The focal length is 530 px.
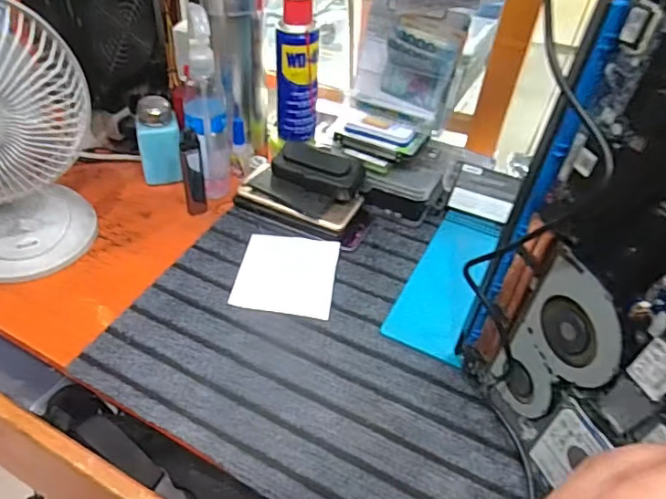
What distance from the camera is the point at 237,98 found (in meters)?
0.68

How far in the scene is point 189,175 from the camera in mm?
615

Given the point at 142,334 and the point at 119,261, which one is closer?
the point at 142,334

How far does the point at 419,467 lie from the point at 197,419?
18.7cm

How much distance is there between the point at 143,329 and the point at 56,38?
27.7 cm

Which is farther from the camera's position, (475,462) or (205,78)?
(205,78)

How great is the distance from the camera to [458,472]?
43.0 centimetres

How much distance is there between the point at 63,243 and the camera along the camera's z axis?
1.887 feet

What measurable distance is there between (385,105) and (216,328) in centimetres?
32.3

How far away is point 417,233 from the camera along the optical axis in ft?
2.11

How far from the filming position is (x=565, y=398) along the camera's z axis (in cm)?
37.4

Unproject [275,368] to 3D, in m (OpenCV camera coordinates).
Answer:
(-0.055, 0.111, 0.489)

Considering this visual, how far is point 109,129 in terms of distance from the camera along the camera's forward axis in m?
0.75

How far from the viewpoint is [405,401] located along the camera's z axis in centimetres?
47.4

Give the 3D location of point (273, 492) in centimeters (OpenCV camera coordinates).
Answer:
(-4.7, 18.9, 40.4)

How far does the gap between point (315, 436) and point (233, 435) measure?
6.9 cm

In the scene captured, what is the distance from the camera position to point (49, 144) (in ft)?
1.61

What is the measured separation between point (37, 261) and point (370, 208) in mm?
388

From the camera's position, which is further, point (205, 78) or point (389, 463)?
point (205, 78)

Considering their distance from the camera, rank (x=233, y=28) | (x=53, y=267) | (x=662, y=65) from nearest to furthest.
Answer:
(x=662, y=65)
(x=53, y=267)
(x=233, y=28)

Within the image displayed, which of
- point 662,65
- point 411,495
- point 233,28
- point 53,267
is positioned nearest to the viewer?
point 662,65

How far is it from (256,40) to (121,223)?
0.27 m

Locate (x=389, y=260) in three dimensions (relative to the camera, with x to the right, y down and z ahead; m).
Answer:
(0.060, 0.013, 0.605)
